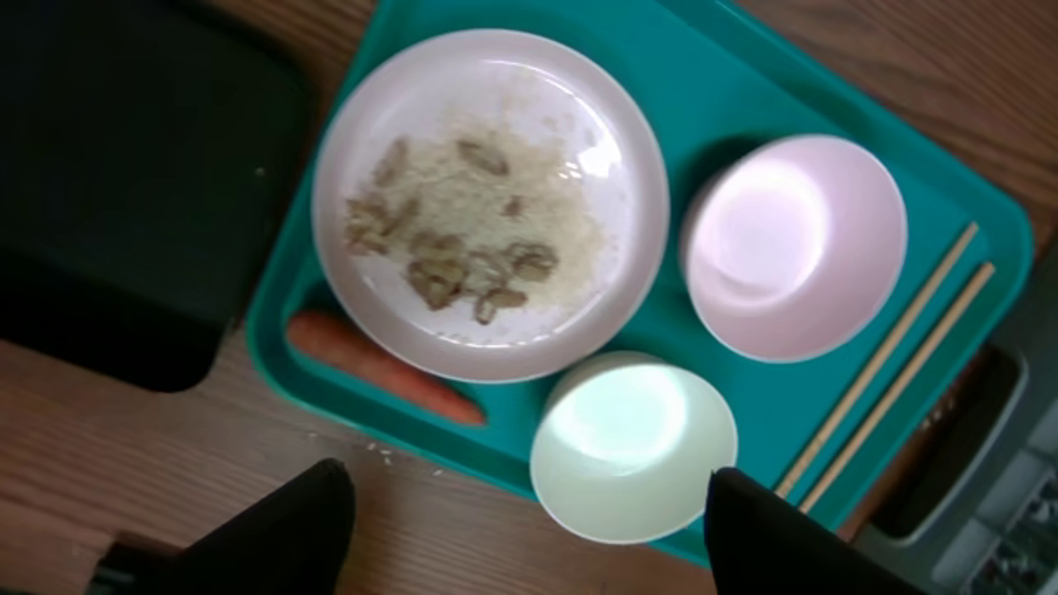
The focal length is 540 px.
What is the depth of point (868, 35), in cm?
29.6
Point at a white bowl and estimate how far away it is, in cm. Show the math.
Pixel: (637, 435)
Edge pixels: (598, 541), (667, 364)
Span in the image = √((667 - 598)² + (541 - 364)²) = 190 px
Physical span ≈ 11.4 cm
Distance from the camera = focal length × physical span / span in the image = 540 × 11.4 / 190 = 32.4 cm
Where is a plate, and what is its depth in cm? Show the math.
Pixel: (486, 76)
Edge pixels: (313, 205), (668, 205)
Span in the image = 668 - 313 = 355 px
Physical span ≈ 18.6 cm
Distance from the camera = focal length × physical span / span in the image = 540 × 18.6 / 355 = 28.3 cm
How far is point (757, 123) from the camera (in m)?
0.303
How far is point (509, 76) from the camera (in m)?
0.277
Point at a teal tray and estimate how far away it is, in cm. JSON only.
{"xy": [724, 85], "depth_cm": 29.5}
